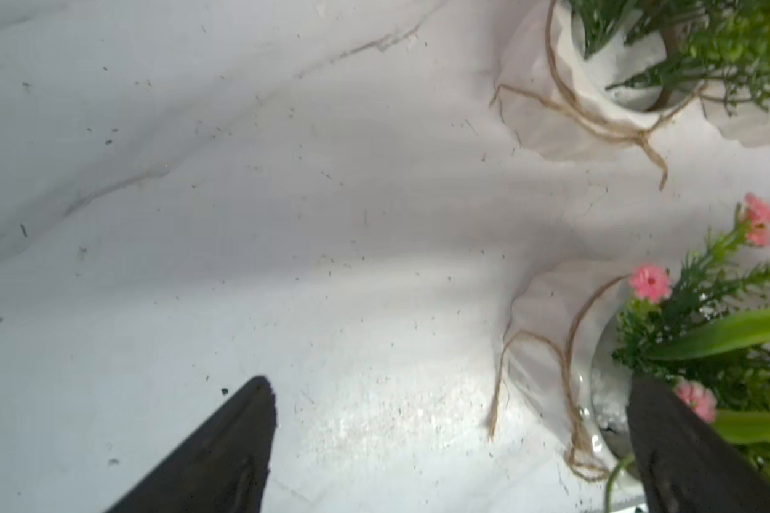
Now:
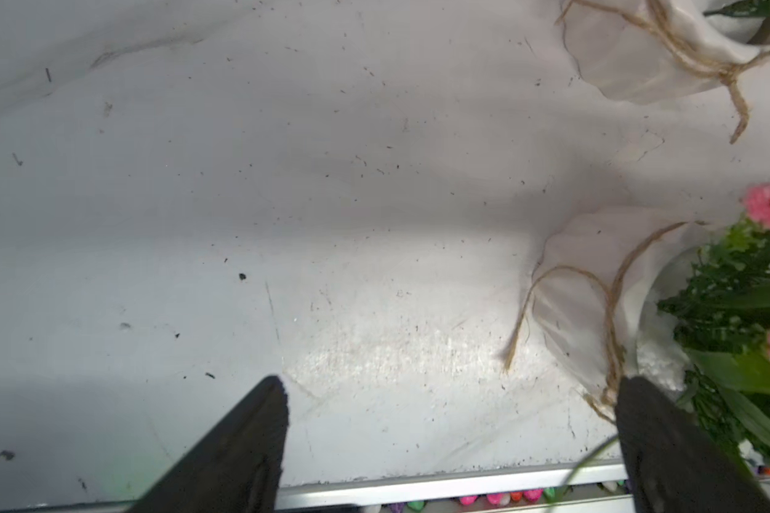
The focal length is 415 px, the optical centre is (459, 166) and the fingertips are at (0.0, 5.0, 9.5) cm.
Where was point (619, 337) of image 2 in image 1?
[575, 397]
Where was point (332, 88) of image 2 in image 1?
[293, 196]
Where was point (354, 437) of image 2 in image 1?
out of view
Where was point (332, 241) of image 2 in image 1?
[308, 341]
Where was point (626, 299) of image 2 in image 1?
[577, 361]
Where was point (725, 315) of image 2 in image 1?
[657, 366]
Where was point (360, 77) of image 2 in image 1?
[319, 182]
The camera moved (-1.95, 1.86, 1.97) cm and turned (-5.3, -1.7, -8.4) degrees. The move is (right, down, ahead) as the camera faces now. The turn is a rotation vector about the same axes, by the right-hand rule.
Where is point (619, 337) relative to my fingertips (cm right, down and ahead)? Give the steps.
In image 1: (575, 397)
Lens distortion: small
With the camera's turn undone = (575, 397) rotated by (5.3, 1.7, 8.4) degrees = (552, 365)
Disparity in x = 552 - 619 = -67 px
Pixels from centre = 552 - 459 = 93 px
Depth = (focal length * move right - pixels from centre * move ahead) / disparity = (415 * (-1.95) - 93 * 1.97) / (-67) = (-809.25 - 183.21) / (-67) = -992.46 / (-67) = 14.8 cm
Right of the camera ≈ 5.7 cm
Down from the camera ≈ 5.7 cm
Offset = (right, down, depth) - fingertips = (5.7, 5.7, 14.8) - (0.0, 5.0, 9.5) = (5.7, 0.7, 5.3) cm
Between the fingers? no
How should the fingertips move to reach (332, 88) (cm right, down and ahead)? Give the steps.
In image 1: (293, 196)
Lens distortion: small, but non-square pixels can throw off triangulation
Estimated depth ≈ 21.1 cm
Right of the camera ≈ -6.5 cm
Down from the camera ≈ -3.7 cm
Offset = (right, down, depth) - fingertips = (-6.5, -3.7, 21.1) - (0.0, 5.0, 9.5) = (-6.5, -8.7, 11.6) cm
Between the fingers? no
